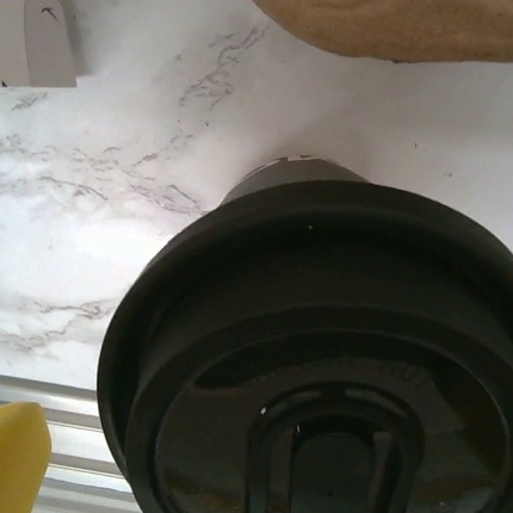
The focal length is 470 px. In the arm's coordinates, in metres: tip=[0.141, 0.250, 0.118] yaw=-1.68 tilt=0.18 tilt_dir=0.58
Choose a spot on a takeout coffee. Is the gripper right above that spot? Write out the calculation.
Takeout coffee: pixel (333, 364)
Spot straight below the gripper: (275, 425)
Error right in the picture ~ 0.011 m
Error up in the picture ~ 0.023 m
Picture right, in the arm's axes = (cos(yaw), sin(yaw)) = (cos(-1.68), sin(-1.68)) = (-0.109, -0.994)
Picture up, in the arm's axes = (-sin(yaw), cos(yaw)) = (0.994, -0.109)
Move = error right * picture right + error up * picture up = 0.011 * (-0.109, -0.994) + 0.023 * (0.994, -0.109) = (0.022, -0.013) m
New position = tip + move = (0.141, 0.250) + (0.022, -0.013) = (0.163, 0.237) m
Length of the move = sqrt(0.022**2 + (-0.013)**2) = 0.026 m
Lined up (within 0.02 m)? 0.026 >= 0.02, so no
